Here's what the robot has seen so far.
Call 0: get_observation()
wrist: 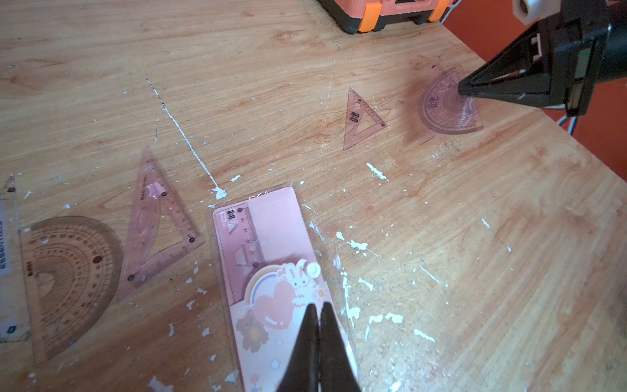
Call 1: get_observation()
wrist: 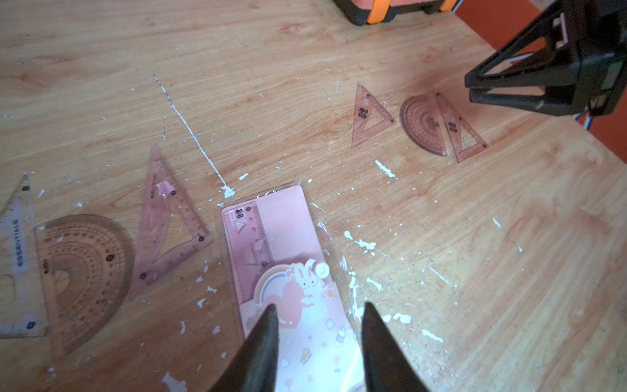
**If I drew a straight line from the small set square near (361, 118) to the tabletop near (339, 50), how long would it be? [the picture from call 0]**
14.3 centimetres.

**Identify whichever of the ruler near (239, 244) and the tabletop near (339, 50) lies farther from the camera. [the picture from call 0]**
The tabletop.

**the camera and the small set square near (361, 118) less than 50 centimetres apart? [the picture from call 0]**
Yep.

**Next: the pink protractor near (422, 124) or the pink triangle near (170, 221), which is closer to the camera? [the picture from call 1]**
The pink triangle.

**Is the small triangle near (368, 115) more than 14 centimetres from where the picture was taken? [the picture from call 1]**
Yep.

